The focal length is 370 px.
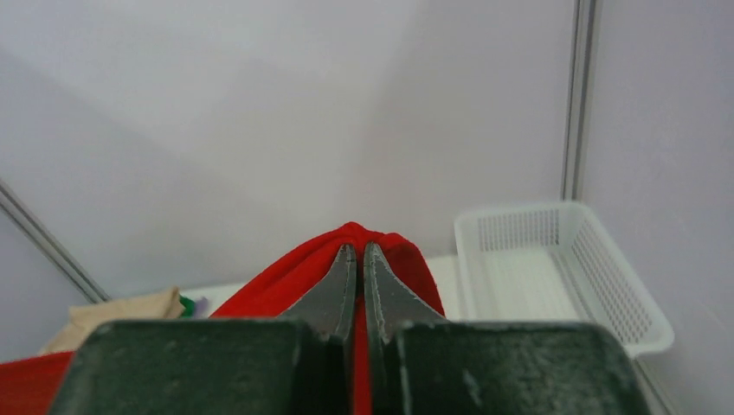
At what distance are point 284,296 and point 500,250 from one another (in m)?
0.754

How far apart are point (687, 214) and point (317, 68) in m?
0.583

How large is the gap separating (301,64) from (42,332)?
86.7 centimetres

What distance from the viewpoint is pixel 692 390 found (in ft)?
1.642

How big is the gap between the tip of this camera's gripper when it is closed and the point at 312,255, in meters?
0.020

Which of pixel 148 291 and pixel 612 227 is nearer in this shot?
pixel 612 227

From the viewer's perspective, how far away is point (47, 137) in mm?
749

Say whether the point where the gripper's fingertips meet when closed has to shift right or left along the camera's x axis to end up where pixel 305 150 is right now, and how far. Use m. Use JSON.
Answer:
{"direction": "left", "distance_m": 0.118}

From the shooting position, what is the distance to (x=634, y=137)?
541 mm

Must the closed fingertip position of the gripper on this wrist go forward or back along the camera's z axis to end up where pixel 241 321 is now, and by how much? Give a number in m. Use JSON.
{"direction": "back", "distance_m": 0.115}

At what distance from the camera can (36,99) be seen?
70.6 cm

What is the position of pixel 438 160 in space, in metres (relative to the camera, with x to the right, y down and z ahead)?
(0.147, -0.098, 0.750)

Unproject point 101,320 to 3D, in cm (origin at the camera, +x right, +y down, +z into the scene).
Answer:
(-58.0, 24.5, 81.5)

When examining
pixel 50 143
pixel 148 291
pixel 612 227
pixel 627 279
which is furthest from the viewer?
pixel 148 291

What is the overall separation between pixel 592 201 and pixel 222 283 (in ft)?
2.852

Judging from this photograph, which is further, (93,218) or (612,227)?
(93,218)

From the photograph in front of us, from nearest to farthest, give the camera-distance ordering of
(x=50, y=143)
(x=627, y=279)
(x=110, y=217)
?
1. (x=627, y=279)
2. (x=50, y=143)
3. (x=110, y=217)

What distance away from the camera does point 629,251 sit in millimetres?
601

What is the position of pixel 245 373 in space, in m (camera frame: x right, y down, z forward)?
(-0.010, 0.014, 0.031)

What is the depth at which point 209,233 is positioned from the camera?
87.8cm

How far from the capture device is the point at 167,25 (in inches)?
24.69

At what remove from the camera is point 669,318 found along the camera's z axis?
52.6 cm

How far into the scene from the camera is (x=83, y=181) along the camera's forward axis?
808 mm

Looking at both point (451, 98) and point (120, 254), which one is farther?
point (120, 254)

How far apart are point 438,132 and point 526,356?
0.714 meters

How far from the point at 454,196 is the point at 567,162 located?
22.6 cm

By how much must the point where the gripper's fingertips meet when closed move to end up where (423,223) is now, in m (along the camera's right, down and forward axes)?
(0.132, 0.015, 0.686)
